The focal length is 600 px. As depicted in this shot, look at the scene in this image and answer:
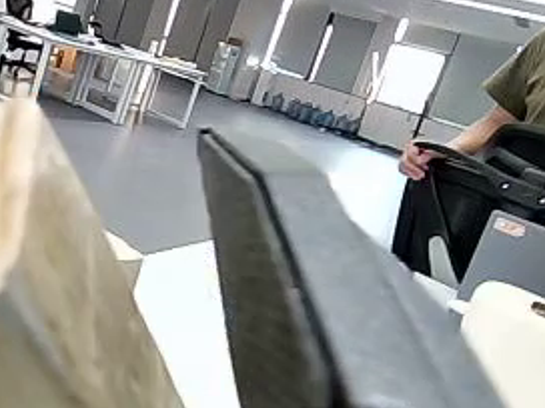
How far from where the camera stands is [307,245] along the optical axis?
0.065m

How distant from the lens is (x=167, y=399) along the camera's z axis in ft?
0.301

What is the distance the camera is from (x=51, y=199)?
0.065 m

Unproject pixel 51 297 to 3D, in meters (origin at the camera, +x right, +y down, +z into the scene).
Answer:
(-0.022, 0.010, 0.059)

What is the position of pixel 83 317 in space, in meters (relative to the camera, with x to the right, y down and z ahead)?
(-0.021, 0.013, 0.066)

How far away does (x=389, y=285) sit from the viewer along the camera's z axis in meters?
0.065

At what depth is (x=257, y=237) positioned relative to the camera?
7.1 centimetres

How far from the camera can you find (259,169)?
7.6 cm

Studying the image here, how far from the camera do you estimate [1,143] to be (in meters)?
0.065

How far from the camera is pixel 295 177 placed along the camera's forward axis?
7.6 cm

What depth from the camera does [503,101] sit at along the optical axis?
1510mm
